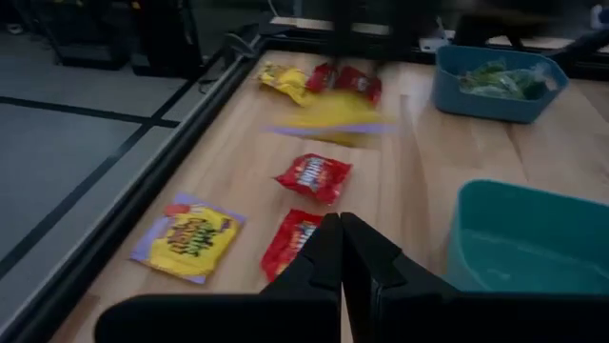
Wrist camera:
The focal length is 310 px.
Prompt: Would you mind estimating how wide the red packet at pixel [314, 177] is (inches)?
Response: Roughly 2.2 in.

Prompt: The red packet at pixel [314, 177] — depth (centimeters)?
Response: Roughly 31.2 cm.

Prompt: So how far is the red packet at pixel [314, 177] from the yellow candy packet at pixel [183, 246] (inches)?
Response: Roughly 5.4 in.

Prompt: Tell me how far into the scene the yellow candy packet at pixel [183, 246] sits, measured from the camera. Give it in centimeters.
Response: Roughly 26.3 cm.

